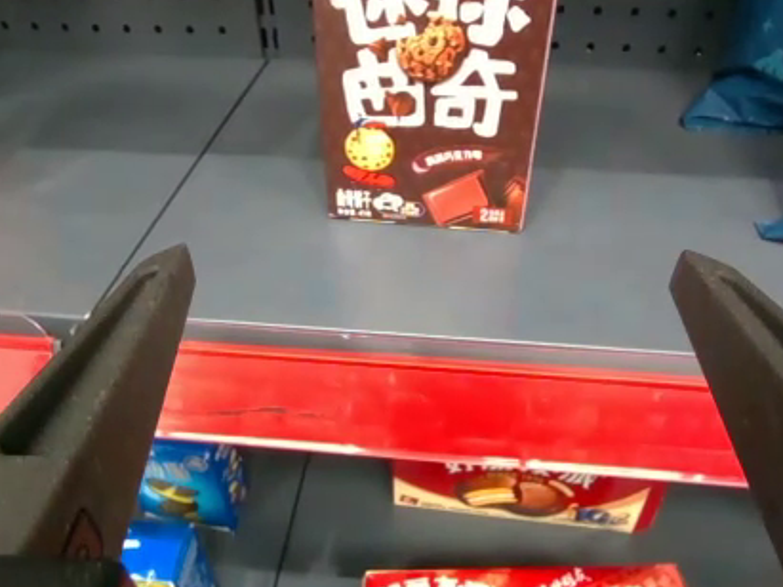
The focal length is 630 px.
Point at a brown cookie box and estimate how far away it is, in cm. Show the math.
Position in the image: (435, 77)
Opposite edges: (321, 87), (542, 87)
Size in the image = 542 − 321 = 221 px
Physical size ≈ 9.0 cm
Distance from the camera = focal length × physical size ÷ size in the image = 630 × 9.0 ÷ 221 = 25.7 cm
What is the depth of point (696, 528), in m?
0.643
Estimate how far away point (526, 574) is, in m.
0.496
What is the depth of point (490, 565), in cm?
61.1
